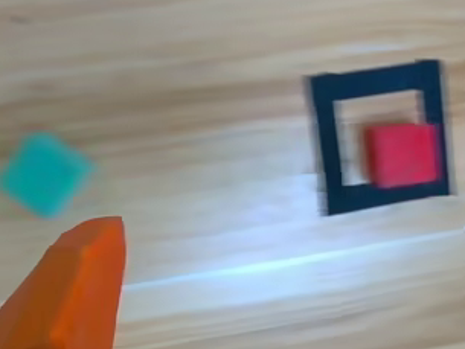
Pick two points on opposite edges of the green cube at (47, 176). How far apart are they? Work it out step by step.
Physical size: about 4.6 cm
Endpoints: (13, 152), (74, 195)
Size in pixels = sqrt((74 - 13)^2 + (195 - 152)^2) = 75 px
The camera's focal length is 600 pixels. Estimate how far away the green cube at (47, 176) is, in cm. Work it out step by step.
Distance = focal length * physical size / size in pixels = 600 * 4.6 / 75 = 36.8 cm
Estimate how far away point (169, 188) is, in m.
0.428
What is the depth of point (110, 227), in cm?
12.9
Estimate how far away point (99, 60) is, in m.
0.410
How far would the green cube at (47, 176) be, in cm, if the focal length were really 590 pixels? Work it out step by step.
Distance = focal length * physical size / size in pixels = 590 * 4.6 / 75 = 36.2 cm
